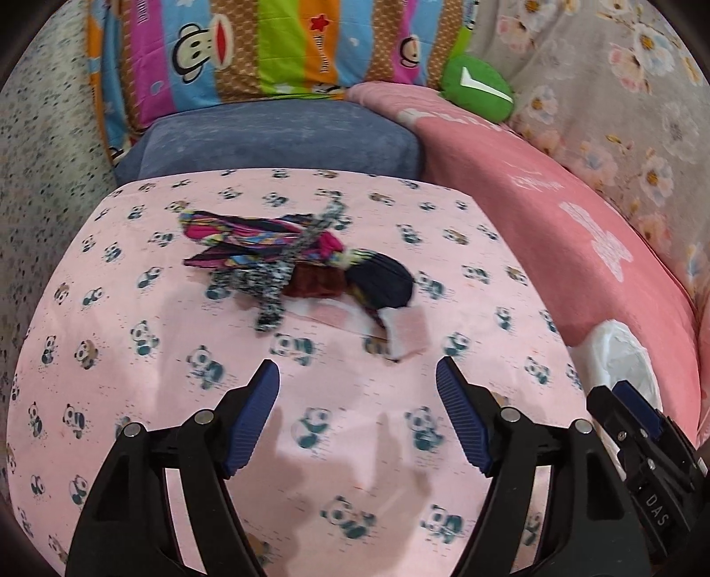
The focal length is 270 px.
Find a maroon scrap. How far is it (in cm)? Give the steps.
Pixel: (317, 284)
Endpoints: (313, 298), (319, 265)
Apparent size = sqrt((319 - 313)^2 + (298 - 265)^2) = 34 px
Physical size ≈ 2.8 cm
Depth = focal length * physical size / apparent size = 270 * 2.8 / 34 = 22.2 cm
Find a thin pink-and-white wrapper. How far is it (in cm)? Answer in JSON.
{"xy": [401, 330], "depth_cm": 21.1}
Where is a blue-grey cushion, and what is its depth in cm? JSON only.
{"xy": [274, 138], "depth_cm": 50.0}
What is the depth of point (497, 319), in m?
0.272
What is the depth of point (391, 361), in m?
0.221
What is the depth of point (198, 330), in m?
0.204
